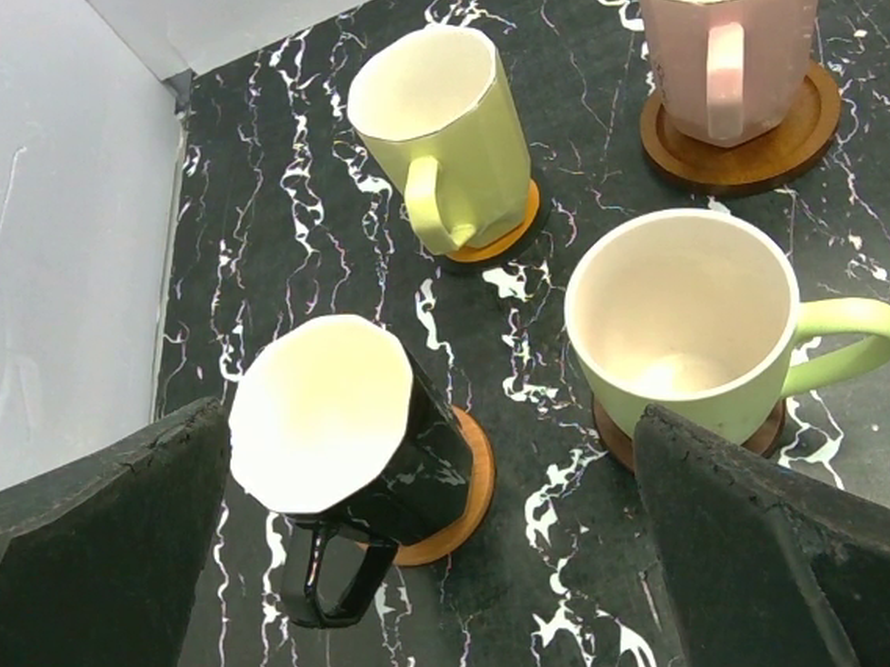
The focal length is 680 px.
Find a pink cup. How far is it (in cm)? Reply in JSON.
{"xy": [727, 0], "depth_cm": 29.3}
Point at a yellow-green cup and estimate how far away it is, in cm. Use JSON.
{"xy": [405, 105], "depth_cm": 36.6}
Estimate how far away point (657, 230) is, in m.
0.268
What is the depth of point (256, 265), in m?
0.498
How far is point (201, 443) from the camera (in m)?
0.130
